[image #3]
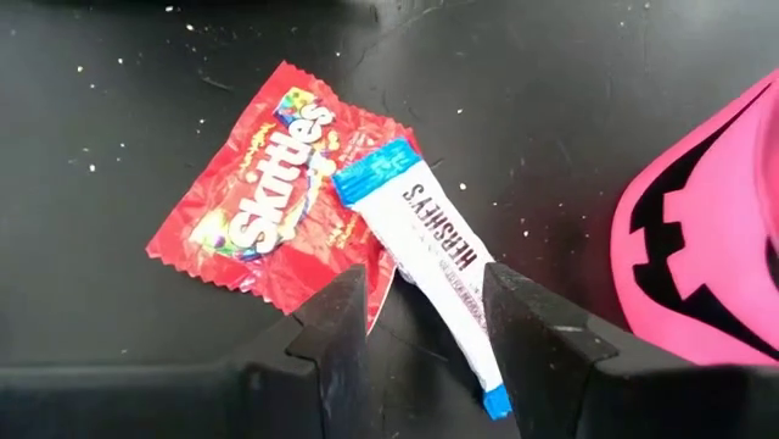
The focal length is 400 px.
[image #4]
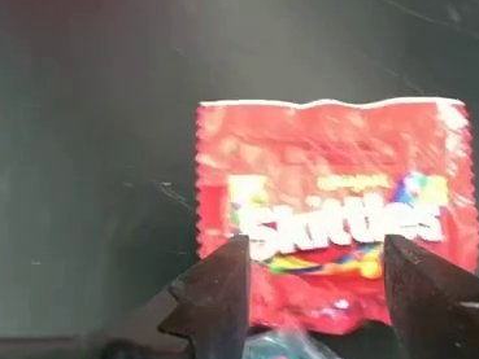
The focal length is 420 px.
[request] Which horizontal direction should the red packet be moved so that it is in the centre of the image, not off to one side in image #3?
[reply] right
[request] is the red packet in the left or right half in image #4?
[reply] right
